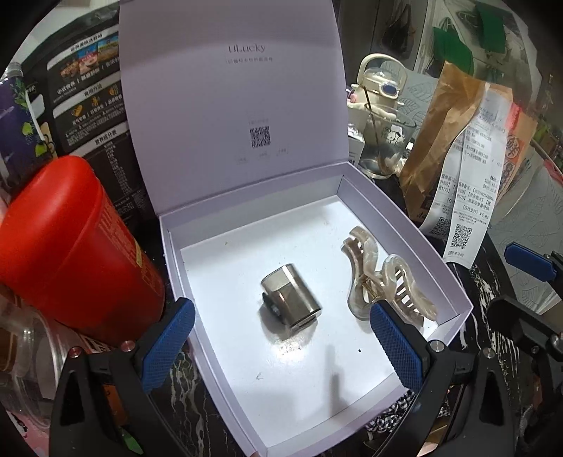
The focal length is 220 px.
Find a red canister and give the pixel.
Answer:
[70, 246]

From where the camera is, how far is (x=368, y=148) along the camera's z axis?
31.7 centimetres

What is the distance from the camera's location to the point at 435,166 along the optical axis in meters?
0.202

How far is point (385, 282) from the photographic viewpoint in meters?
0.172

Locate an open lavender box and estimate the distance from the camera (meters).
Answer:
(442, 271), 0.166 meters

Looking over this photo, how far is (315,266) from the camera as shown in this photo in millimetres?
217

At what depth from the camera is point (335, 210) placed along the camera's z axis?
265 mm

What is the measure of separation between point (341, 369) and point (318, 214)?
17.6 centimetres

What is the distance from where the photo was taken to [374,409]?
0.340 feet

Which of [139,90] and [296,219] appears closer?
[139,90]

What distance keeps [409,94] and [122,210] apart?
2.624 ft

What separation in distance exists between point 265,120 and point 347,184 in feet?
0.435

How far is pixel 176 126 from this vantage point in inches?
5.74

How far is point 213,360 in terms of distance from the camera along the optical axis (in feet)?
0.470

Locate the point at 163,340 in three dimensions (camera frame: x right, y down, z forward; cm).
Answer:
(-4.8, 4.3, 7.3)

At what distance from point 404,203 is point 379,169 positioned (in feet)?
0.232

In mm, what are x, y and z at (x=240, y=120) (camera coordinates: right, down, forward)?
(-35, -104, 167)

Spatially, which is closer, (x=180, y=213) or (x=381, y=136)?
(x=180, y=213)

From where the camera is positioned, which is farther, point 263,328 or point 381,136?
point 381,136

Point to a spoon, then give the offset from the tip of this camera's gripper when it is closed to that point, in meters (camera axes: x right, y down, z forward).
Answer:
(374,123), offset (0.149, -0.215, 0.152)
